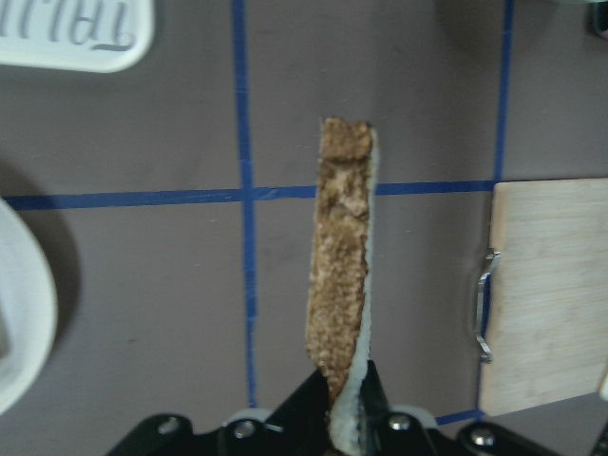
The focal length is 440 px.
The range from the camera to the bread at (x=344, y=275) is 13.5 centimetres.
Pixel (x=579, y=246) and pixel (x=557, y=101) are 14.6 centimetres apart.
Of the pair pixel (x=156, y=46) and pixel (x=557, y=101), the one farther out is pixel (x=557, y=101).
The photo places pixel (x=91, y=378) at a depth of 33.2 centimetres.
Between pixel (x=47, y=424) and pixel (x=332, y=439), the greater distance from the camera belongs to pixel (x=47, y=424).
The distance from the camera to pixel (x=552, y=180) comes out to 42.5 centimetres.
